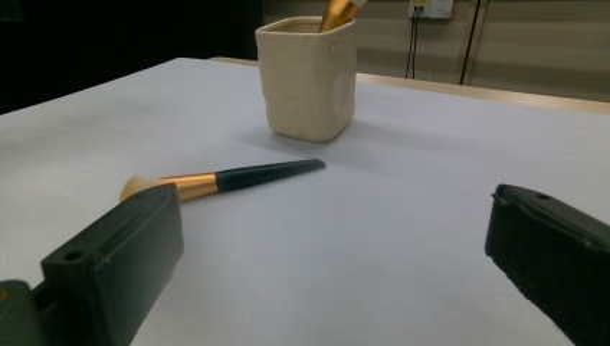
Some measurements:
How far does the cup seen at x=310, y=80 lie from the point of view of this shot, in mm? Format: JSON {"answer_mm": 283}
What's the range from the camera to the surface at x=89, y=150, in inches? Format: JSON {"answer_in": 13.8}
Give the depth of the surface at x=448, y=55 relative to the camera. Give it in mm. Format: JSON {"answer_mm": 1362}
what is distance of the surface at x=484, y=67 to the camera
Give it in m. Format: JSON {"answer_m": 1.325}
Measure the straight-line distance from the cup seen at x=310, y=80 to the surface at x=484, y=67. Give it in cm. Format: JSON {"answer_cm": 134.0}
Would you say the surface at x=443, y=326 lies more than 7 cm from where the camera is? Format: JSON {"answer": true}
